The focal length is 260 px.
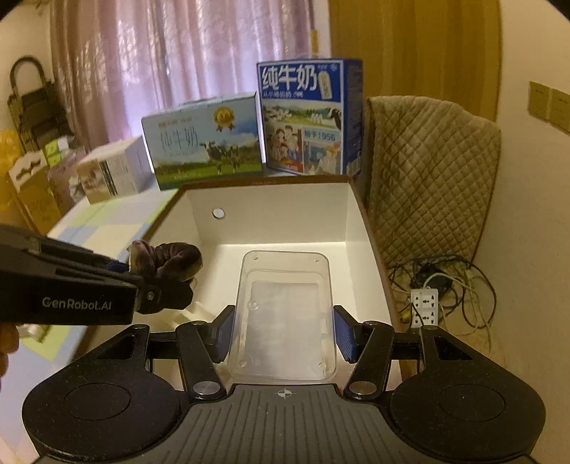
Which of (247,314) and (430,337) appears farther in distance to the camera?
(247,314)

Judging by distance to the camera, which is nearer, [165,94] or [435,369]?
[435,369]

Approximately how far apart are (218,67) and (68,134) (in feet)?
4.274

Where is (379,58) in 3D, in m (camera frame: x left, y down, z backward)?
(-0.232, -0.459, -0.500)

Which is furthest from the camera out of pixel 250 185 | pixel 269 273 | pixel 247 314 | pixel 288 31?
pixel 288 31

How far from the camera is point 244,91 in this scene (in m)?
1.317

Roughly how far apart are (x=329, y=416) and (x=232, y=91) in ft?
5.236

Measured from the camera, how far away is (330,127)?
50.3cm

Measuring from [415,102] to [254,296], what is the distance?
2.086 ft

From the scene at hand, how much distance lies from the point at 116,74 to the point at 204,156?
1375 mm

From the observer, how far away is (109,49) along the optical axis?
1.051 m

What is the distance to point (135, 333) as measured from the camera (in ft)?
0.257

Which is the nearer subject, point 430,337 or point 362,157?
point 430,337

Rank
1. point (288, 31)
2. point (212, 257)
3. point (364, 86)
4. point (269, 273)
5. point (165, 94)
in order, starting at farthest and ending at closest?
point (165, 94) > point (288, 31) > point (364, 86) > point (212, 257) > point (269, 273)

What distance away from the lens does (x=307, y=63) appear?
44.4cm

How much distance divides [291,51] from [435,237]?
1.136 m

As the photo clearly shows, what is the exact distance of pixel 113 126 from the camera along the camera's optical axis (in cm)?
140.0

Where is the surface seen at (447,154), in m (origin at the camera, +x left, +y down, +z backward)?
(-0.430, -0.244, -0.577)

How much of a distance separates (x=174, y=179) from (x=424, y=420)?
2.231ft

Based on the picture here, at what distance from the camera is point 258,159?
60.0 centimetres

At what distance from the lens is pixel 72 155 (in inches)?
41.48

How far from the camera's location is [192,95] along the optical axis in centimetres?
131.6

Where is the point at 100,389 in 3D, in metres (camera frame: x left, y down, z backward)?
(0.045, 0.035, -0.047)
